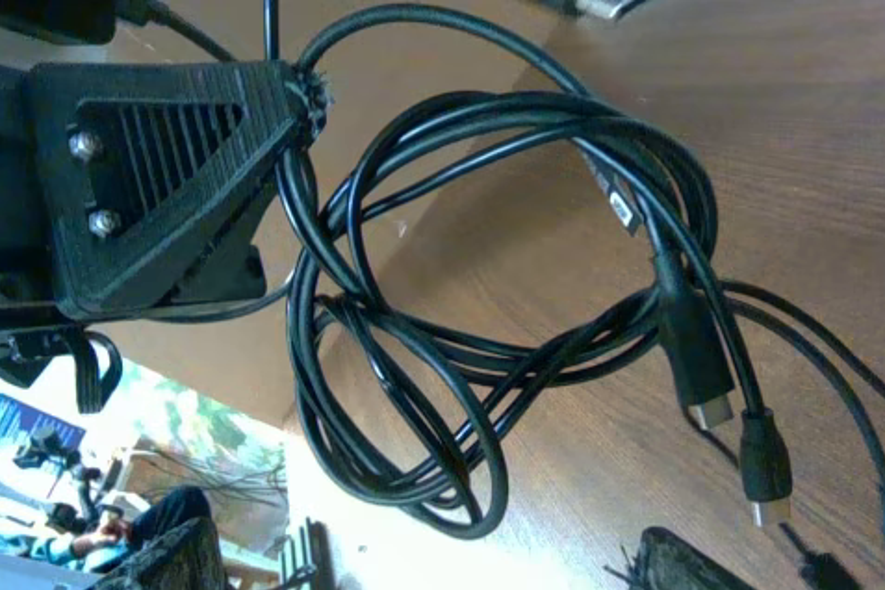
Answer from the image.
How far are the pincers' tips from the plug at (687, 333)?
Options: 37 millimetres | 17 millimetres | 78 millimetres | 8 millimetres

78 millimetres

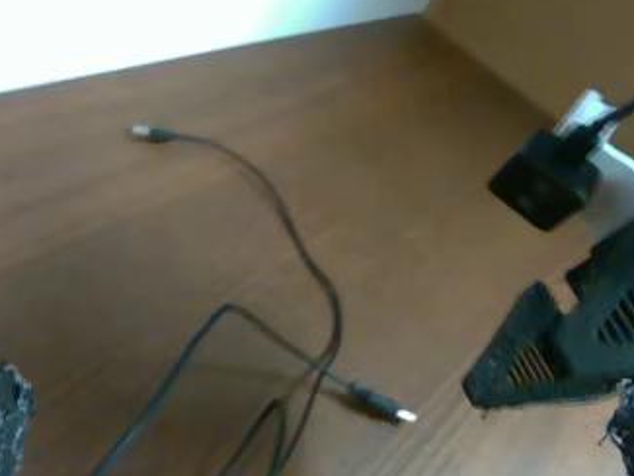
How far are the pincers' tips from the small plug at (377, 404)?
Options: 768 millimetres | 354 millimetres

354 millimetres

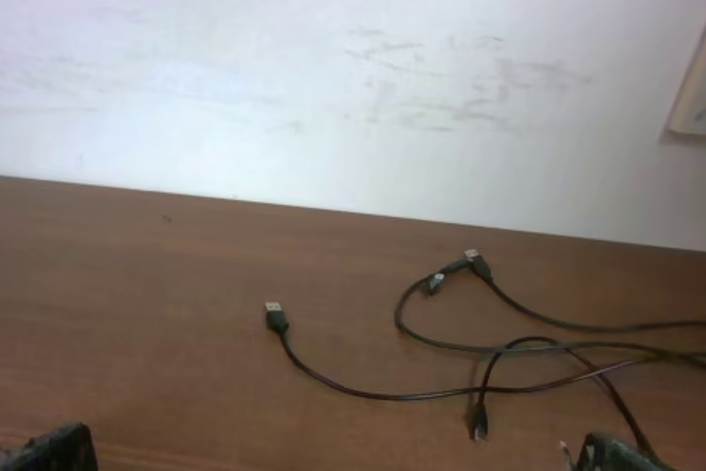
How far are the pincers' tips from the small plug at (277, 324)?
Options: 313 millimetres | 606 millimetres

313 millimetres

